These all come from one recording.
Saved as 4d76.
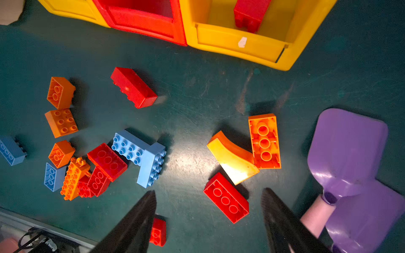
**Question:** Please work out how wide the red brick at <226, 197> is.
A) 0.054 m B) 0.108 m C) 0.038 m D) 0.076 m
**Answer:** C) 0.038 m

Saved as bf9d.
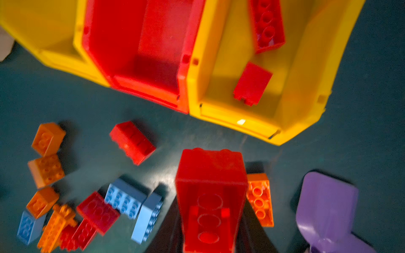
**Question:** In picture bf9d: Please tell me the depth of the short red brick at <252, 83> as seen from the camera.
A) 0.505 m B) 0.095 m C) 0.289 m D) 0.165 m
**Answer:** D) 0.165 m

